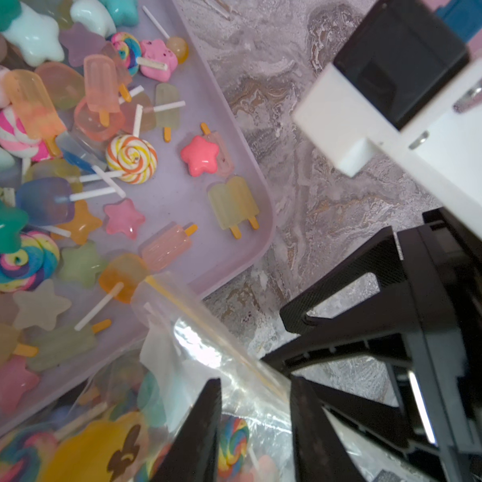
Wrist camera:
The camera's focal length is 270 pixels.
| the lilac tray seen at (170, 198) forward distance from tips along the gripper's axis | 9.5 cm |
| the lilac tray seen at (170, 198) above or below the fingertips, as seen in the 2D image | above |
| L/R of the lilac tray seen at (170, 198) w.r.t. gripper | left |
